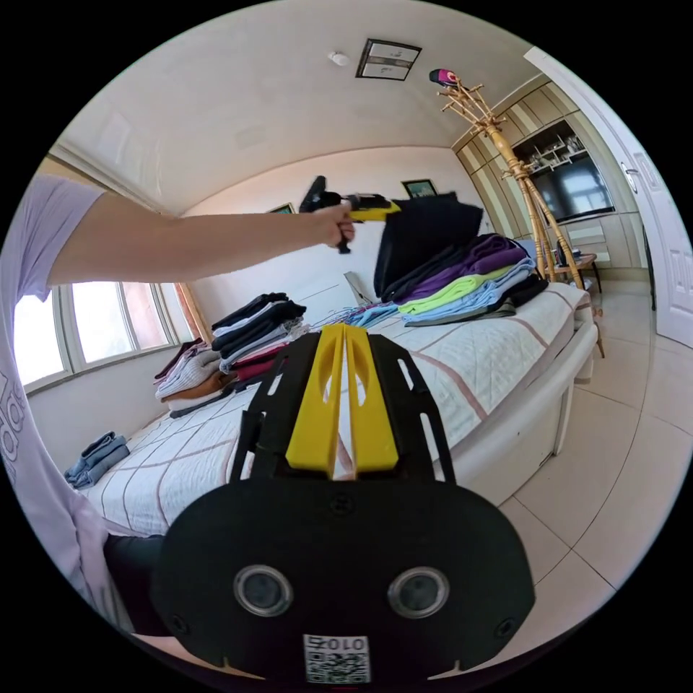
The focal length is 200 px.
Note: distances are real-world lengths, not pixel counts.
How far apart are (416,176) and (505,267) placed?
322.2 cm

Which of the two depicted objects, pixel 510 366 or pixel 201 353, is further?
pixel 201 353

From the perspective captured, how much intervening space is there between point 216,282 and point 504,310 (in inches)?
110.09

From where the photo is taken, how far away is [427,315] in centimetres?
54.4

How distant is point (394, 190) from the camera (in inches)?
89.75

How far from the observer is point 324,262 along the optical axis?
2350 millimetres

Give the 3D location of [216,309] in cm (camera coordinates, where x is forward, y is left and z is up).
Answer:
(221.9, 164.1, 55.9)

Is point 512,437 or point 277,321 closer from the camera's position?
point 512,437

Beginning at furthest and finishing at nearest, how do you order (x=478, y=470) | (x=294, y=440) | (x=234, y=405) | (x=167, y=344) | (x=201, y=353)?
(x=167, y=344) > (x=201, y=353) > (x=234, y=405) > (x=478, y=470) > (x=294, y=440)

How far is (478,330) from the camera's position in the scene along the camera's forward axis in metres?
0.331

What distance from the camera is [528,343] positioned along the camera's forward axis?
25.9cm

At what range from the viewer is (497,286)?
0.329 meters

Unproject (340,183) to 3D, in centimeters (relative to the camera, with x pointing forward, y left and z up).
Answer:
(216.9, 9.2, 228.3)

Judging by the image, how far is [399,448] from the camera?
0.064 metres

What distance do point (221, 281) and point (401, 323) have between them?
2.420m

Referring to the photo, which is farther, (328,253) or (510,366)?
(328,253)

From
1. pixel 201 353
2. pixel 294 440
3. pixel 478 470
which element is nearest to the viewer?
pixel 294 440

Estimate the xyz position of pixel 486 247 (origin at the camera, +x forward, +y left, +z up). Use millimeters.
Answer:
(351, -310, 234)

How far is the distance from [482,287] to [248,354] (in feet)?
2.504

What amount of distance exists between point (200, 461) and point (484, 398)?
48.6 cm

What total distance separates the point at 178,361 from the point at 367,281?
2211mm

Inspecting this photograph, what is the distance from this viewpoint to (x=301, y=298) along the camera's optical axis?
2372 mm

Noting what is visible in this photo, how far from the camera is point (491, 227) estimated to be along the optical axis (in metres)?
2.576
